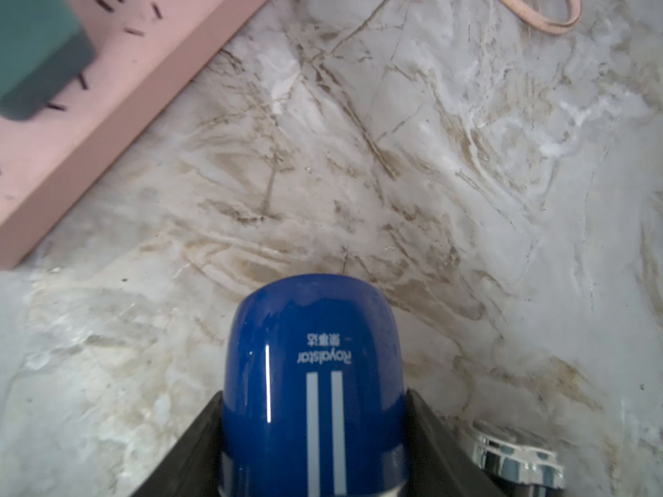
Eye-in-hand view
| the spot at pixel column 552, row 83 distance to camera | 9.0 in. |
| the spot at pixel column 265, row 391 to the spot at pixel column 58, row 440 dist | 4.5 in. |
| d(the spot at pixel column 531, row 372, the spot at pixel column 555, row 218) | 4.1 in. |
